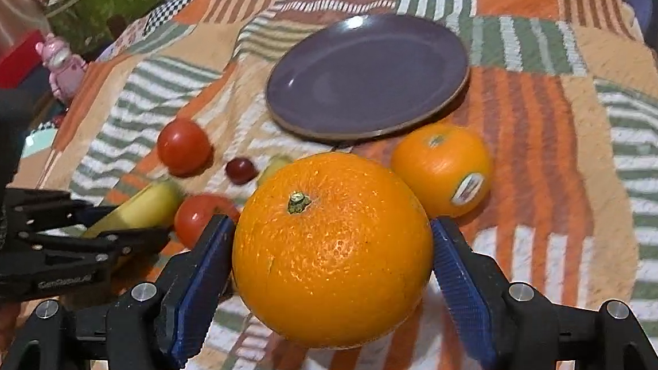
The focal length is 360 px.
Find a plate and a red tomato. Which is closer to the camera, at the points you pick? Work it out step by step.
Plate: at (366, 76), depth ~ 32.7 cm
Red tomato: at (197, 209), depth ~ 20.9 cm
Comparison: 20.9 < 32.7
Closer: red tomato
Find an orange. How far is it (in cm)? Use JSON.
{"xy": [331, 257], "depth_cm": 8.9}
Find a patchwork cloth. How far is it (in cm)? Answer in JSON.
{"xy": [615, 198], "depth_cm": 17.4}
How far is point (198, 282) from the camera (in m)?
0.080
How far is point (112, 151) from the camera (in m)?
0.358
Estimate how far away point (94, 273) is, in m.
0.155
